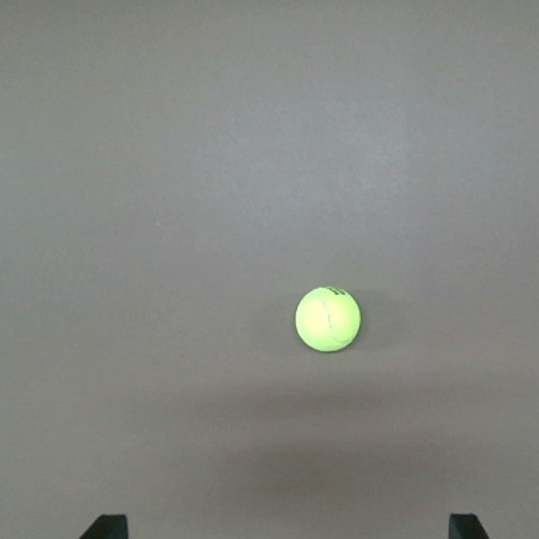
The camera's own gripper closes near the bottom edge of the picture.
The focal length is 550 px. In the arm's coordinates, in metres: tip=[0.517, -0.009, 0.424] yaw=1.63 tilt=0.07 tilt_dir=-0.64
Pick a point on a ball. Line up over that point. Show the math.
Ball: pixel (327, 319)
Going straight down, the gripper lands at: (331, 327)
Gap right in the picture: about -0.004 m
Gap up in the picture: about 0.008 m
Picture right, in the arm's axes = (cos(yaw), sin(yaw)) = (cos(1.63), sin(1.63)) = (-0.059, 0.998)
Picture up, in the arm's axes = (-sin(yaw), cos(yaw)) = (-0.998, -0.059)
Move = gap right * picture right + gap up * picture up = -0.004 * (-0.059, 0.998) + 0.008 * (-0.998, -0.059) = (-0.008, -0.004) m
Target = tip + move = (0.517, -0.009) + (-0.008, -0.004) = (0.509, -0.013) m
Distance to move = sqrt((-0.008)^2 + (-0.004)^2) = 0.009 m
Lined up to begin with (within 0.02 m)? 0.009 < 0.02, so yes
